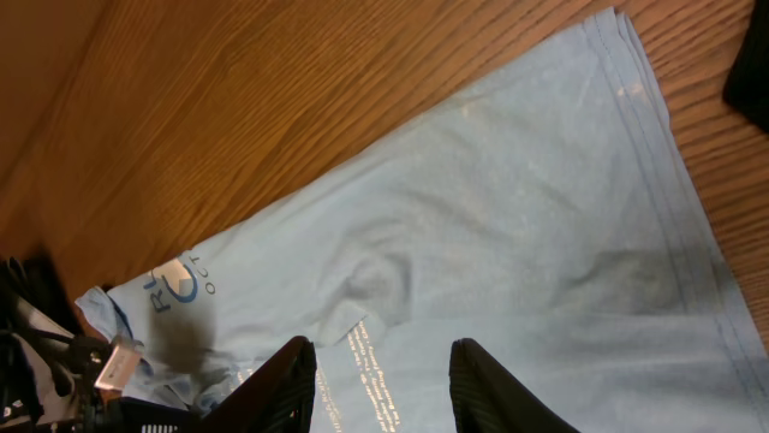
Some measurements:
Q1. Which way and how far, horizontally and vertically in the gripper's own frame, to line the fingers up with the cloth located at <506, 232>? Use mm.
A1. right by 83 millimeters; down by 48 millimeters

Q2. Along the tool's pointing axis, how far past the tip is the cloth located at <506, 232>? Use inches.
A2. about 6.4 inches

